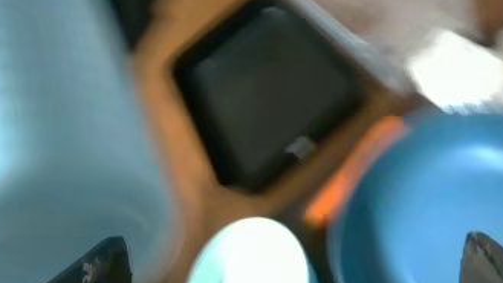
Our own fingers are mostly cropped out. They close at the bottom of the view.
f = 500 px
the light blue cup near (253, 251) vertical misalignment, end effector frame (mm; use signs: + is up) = -253
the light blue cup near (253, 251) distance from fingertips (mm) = 387
